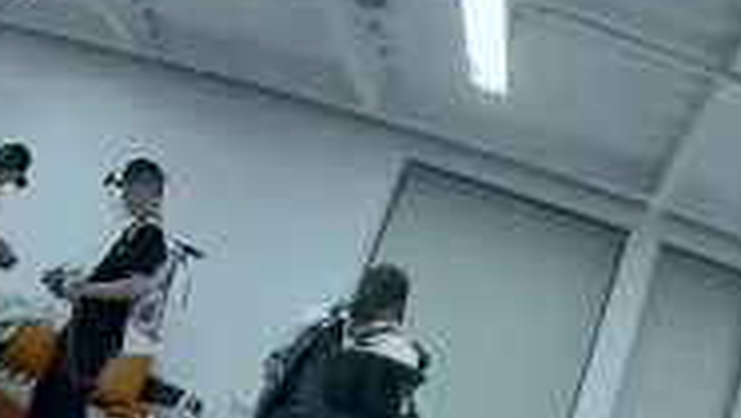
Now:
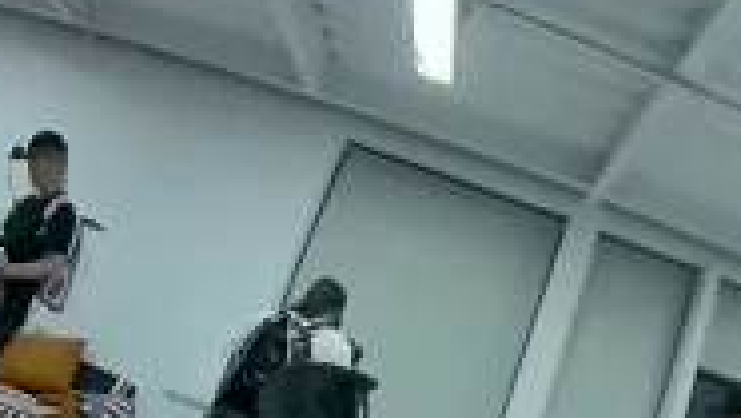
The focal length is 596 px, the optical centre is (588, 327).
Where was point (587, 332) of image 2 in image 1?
[651, 345]
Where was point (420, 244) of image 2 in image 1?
[481, 259]
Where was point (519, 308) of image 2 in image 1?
[582, 323]
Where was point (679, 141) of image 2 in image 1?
[737, 143]
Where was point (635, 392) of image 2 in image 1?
[702, 406]
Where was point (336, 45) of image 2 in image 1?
[393, 63]
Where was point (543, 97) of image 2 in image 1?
[599, 104]
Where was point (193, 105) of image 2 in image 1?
[257, 129]
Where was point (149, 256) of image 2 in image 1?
[220, 278]
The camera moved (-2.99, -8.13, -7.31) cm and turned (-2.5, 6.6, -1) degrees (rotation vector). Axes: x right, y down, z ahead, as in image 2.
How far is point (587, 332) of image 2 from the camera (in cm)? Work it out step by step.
Same point in image 1: (651, 345)
Lens distortion: small
Without the rotation = (651, 345) rotated by (2.5, -6.6, 1) degrees = (582, 319)
Parallax in y = 319 - 332 = -13 px
Pixels from centre = 319 - 327 = -8 px
Depth = (focal length × move down - pixels from centre × move ahead) / parallax = (596 × (-8.13) - (-8) × (-7.31)) / (-13) = (-4845.48 - 58.48) / (-13) = -4903.96 / (-13) = 377.2 cm
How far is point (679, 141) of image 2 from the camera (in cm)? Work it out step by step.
Same point in image 1: (737, 143)
Lens distortion: small
Without the rotation = (737, 143) rotated by (2.5, -6.6, 1) degrees = (671, 121)
Parallax in y = 121 - 141 = -20 px
Pixels from centre = 121 - 327 = -206 px
Depth = (focal length × move down - pixels from centre × move ahead) / parallax = (596 × (-8.13) - (-206) × (-7.31)) / (-20) = (-4845.48 - 1505.86) / (-20) = -6351.34 / (-20) = 317.6 cm
